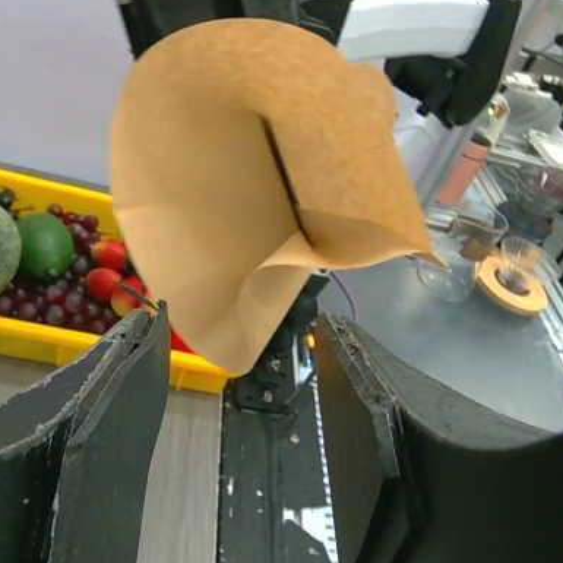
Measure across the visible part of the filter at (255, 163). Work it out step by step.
Real size ≈ 7.7 cm
Edges: (177, 31), (318, 269)
Size in the image = √((318 - 177)² + (269 - 31)²) = 277 px
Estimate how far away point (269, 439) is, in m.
0.59
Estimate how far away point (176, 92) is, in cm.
16.9
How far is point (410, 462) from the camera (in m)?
0.07
